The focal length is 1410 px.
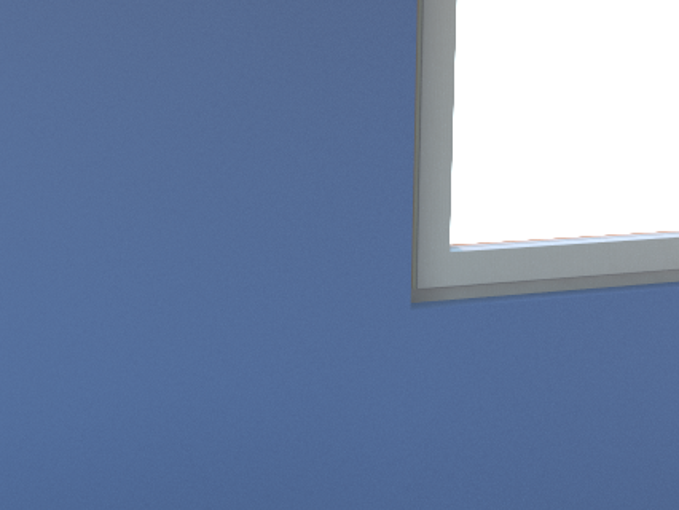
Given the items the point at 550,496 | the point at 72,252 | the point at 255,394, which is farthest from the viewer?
the point at 550,496

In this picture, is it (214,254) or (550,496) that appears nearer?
(214,254)

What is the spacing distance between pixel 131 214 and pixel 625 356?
1194 mm

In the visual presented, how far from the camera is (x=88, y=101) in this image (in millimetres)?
2634

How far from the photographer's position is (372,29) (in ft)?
9.27

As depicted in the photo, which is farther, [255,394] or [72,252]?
[255,394]

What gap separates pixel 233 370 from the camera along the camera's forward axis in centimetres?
283

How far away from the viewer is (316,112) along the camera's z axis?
2.81 meters

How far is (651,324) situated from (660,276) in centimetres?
13

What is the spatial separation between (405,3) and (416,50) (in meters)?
0.13

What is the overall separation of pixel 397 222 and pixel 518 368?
0.45 meters

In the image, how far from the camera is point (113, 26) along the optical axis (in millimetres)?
2630

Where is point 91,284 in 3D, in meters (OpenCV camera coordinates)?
(-0.47, 0.06, 2.69)

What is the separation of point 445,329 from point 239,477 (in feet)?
1.76

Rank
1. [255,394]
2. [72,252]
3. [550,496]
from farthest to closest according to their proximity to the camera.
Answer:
[550,496] > [255,394] > [72,252]

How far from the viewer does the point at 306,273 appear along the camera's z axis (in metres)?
2.86

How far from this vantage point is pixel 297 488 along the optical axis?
293cm

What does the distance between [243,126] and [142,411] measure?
59cm

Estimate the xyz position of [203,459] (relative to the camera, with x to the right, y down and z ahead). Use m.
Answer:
(-0.28, 0.41, 2.84)

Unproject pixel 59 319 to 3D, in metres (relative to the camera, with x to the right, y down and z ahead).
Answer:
(-0.53, 0.12, 2.68)

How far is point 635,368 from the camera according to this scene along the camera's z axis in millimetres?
3210

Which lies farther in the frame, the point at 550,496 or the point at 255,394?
the point at 550,496

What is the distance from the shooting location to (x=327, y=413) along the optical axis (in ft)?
9.60
